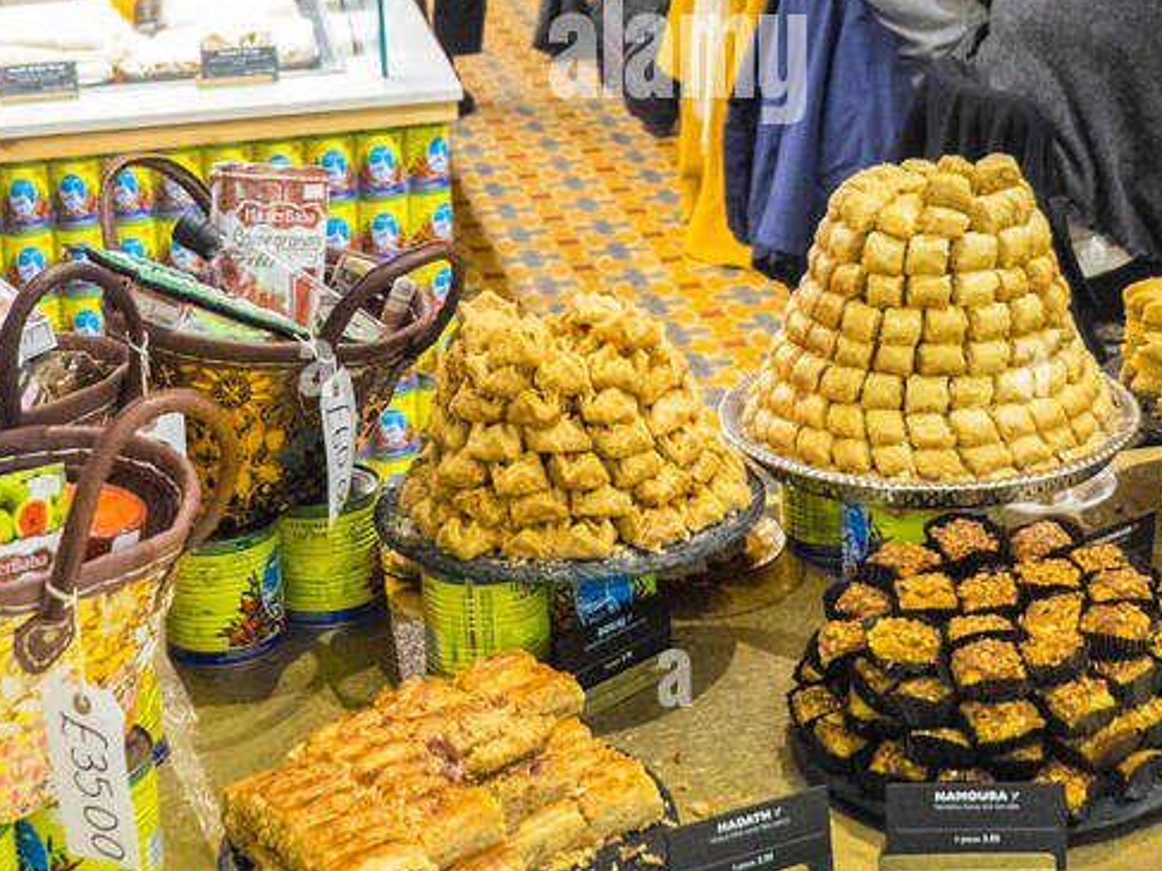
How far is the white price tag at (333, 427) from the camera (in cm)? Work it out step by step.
Endpoints: (308, 338), (343, 507)
Real span ≈ 16.4 cm
Span in pixels = sqrt((343 - 308)^2 + (507 - 338)^2) = 173 px
Focal length ≈ 2320 px
Distance = focal length * real span / span in pixels = 2320 * 16.4 / 173 = 219.9 cm
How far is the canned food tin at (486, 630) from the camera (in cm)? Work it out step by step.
Endpoints: (426, 624), (551, 624)
Real span ≈ 11.9 cm
Span in pixels = 551 - 426 = 125 px
Distance = focal length * real span / span in pixels = 2320 * 11.9 / 125 = 220.9 cm
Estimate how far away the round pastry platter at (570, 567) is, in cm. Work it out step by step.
Endpoints: (378, 528), (753, 528)
Real span ≈ 35.3 cm
Span in pixels = 753 - 378 = 375 px
Distance = focal length * real span / span in pixels = 2320 * 35.3 / 375 = 218.4 cm
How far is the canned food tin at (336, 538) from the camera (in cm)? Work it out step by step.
Endpoints: (356, 472), (356, 618)
Real span ≈ 14.9 cm
Span in pixels = 618 - 472 = 146 px
Distance = focal length * real span / span in pixels = 2320 * 14.9 / 146 = 236.8 cm
